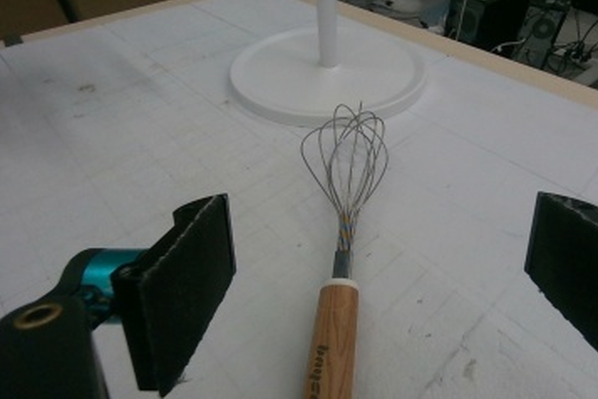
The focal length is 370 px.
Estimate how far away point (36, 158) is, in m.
0.299
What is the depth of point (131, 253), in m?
0.073
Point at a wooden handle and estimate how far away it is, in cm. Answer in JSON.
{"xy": [332, 347], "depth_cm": 16.6}
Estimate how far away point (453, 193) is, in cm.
26.6
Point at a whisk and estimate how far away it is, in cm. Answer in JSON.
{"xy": [342, 148], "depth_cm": 30.6}
